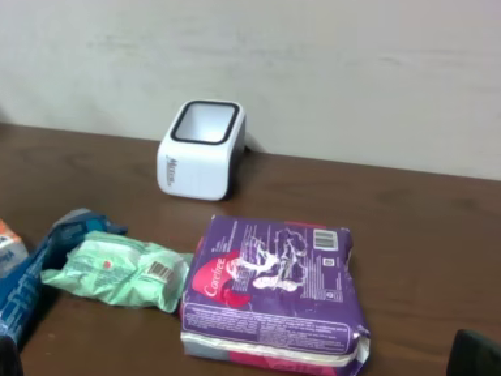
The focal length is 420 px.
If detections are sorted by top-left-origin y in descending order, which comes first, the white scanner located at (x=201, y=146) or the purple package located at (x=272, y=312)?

the purple package

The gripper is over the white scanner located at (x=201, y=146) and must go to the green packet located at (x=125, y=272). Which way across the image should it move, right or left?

left

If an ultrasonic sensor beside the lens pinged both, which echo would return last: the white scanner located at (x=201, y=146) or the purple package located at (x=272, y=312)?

the white scanner

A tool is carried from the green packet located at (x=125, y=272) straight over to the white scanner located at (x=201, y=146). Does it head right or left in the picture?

right

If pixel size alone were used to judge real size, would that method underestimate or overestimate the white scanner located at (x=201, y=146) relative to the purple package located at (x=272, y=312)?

underestimate

